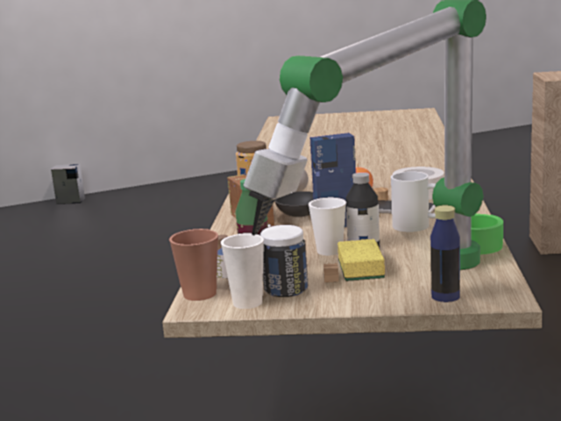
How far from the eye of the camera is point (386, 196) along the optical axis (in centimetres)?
183.8

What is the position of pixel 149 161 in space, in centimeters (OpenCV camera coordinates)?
(-74.3, -27.6, 464.7)

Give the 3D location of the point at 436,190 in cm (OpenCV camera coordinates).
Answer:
(26.9, -3.4, 141.6)

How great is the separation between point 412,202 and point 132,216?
2.67m

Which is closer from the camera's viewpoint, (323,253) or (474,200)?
(474,200)

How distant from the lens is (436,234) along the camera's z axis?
4.173ft

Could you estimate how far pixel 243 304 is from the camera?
1323 mm

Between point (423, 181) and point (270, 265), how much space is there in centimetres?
42.4

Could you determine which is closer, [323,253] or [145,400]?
[323,253]

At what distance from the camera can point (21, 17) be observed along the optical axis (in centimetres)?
421.8

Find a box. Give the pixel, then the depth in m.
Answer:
(332, 166), 1.640 m

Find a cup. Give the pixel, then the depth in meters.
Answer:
(328, 224), 1.508 meters

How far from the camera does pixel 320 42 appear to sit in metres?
4.82

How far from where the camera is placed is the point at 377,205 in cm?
153.0

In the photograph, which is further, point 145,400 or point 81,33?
point 81,33

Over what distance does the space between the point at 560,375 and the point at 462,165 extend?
1183 millimetres

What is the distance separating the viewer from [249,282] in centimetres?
130.9

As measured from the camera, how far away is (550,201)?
3.14 metres

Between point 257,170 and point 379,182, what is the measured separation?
952mm
